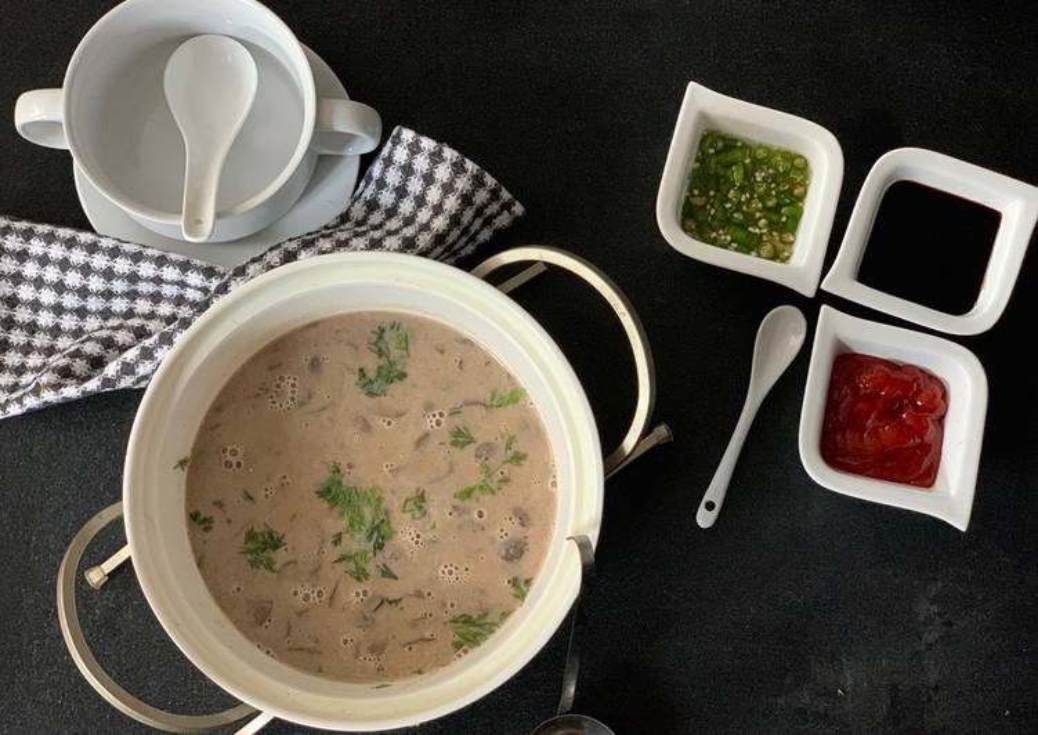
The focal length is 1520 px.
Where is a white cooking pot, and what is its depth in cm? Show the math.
Pixel: (216, 368)
Endpoints: (83, 670), (618, 293)
Size in the image = √((618 - 83)² + (670 - 293)²) = 654 px
True size ≈ 31.4 cm
Depth = focal length · true size / size in the image = 1520 · 31.4 / 654 = 73.0 cm
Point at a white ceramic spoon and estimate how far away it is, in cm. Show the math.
Pixel: (762, 379)
Endpoints: (701, 525), (792, 307)
Size in the image = √((792 - 701)² + (525 - 307)²) = 236 px
True size ≈ 12.5 cm
Depth = focal length · true size / size in the image = 1520 · 12.5 / 236 = 80.5 cm
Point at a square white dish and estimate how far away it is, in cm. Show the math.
Pixel: (954, 420)
Endpoints: (821, 310), (970, 509)
Size in the image = √((970 - 821)² + (509 - 310)²) = 249 px
True size ≈ 12.5 cm
Depth = focal length · true size / size in the image = 1520 · 12.5 / 249 = 76.3 cm
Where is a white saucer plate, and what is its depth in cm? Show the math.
Pixel: (289, 225)
Endpoints: (101, 234), (358, 165)
Size in the image = √((358 - 101)² + (234 - 165)²) = 266 px
True size ≈ 14.0 cm
Depth = focal length · true size / size in the image = 1520 · 14.0 / 266 = 80.0 cm
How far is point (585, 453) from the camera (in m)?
0.726
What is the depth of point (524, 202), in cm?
82.2
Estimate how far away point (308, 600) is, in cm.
75.6
